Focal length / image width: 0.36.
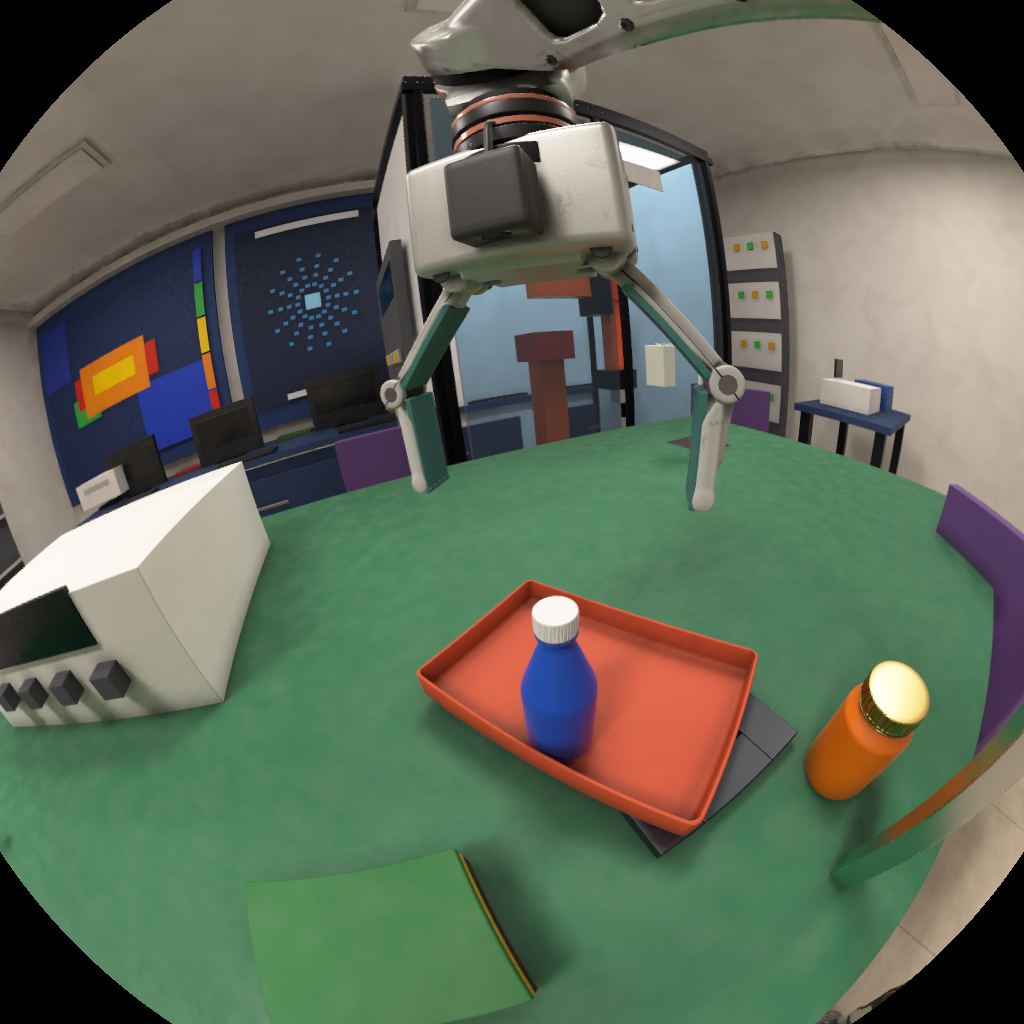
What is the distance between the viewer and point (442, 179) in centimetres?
11.4

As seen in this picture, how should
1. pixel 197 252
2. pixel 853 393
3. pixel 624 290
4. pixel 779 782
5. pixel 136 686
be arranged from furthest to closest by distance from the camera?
pixel 197 252 > pixel 853 393 > pixel 136 686 > pixel 779 782 > pixel 624 290

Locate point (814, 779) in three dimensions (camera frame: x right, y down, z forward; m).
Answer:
(0.270, 0.239, 0.188)

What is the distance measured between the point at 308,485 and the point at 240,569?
196.8 centimetres

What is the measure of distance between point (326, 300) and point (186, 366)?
163.0cm

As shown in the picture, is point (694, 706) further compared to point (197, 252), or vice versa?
point (197, 252)

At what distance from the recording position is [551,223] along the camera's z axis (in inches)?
4.44

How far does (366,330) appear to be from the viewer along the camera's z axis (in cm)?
323.7

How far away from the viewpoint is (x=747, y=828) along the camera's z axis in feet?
0.60

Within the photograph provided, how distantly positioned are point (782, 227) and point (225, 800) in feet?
17.15

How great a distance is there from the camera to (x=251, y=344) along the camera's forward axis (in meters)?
2.77

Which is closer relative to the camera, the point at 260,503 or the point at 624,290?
the point at 624,290

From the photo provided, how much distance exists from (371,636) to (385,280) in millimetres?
1658

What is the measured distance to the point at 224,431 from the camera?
2.24m

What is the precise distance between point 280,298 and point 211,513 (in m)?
3.55

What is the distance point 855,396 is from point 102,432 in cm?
681.9

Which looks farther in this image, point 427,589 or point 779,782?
point 427,589

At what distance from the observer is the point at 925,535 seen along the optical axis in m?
0.45

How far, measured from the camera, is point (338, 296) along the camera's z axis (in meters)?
2.97

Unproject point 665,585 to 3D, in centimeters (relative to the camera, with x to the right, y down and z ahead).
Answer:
(22.7, 10.9, 50.9)

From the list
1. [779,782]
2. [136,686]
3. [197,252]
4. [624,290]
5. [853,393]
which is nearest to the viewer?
[624,290]

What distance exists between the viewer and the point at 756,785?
0.22 metres

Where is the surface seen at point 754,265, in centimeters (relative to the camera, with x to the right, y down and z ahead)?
(250.5, -254.6, 264.6)
